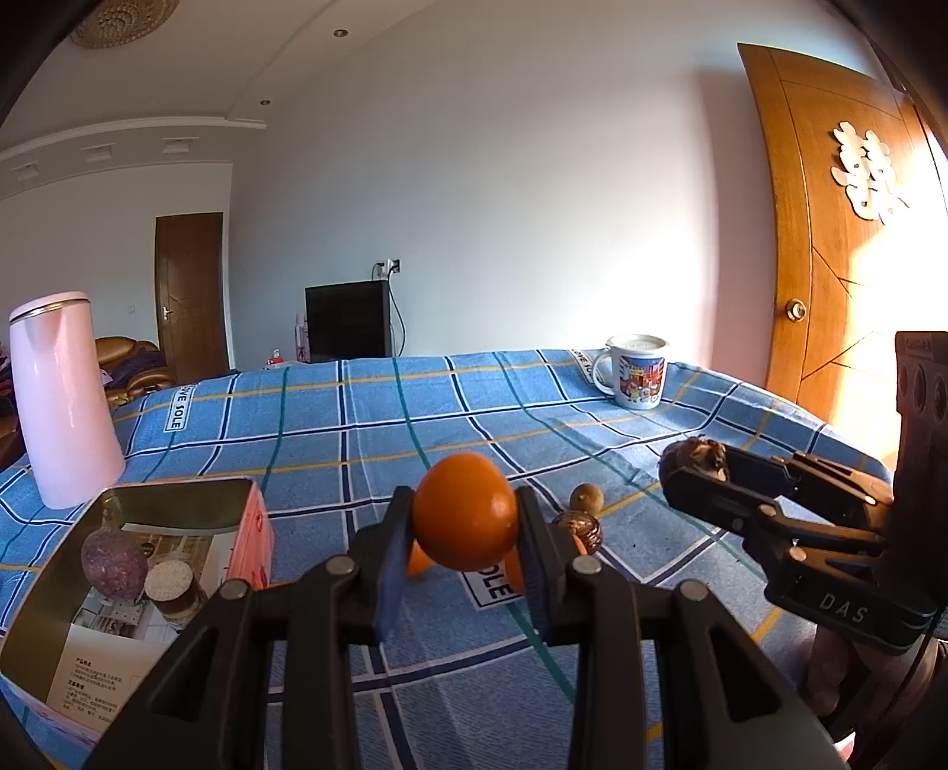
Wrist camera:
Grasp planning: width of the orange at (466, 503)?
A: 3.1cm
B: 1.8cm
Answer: A
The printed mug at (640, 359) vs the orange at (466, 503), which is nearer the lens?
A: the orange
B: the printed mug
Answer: A
